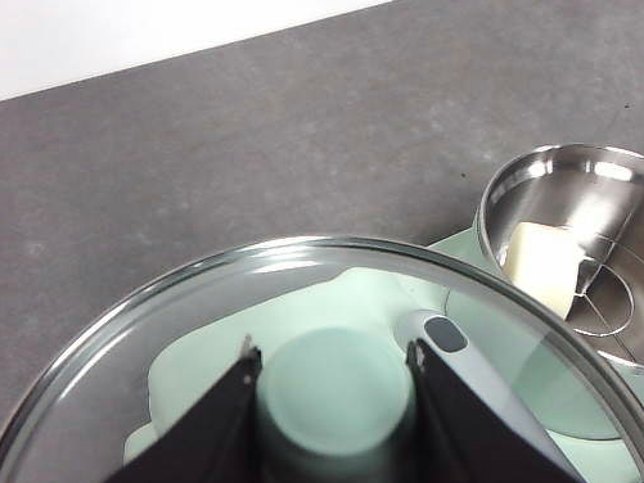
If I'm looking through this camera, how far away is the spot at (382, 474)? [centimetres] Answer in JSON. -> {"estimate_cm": 10.1}
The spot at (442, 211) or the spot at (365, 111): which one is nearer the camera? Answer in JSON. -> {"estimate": "spot at (442, 211)"}
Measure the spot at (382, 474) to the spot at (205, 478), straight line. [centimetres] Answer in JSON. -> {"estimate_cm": 3.5}
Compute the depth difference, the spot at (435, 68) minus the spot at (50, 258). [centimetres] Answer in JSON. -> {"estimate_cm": 18.1}
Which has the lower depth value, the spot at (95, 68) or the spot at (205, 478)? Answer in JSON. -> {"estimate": "spot at (205, 478)"}
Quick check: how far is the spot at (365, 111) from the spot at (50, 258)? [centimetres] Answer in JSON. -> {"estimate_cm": 32.4}
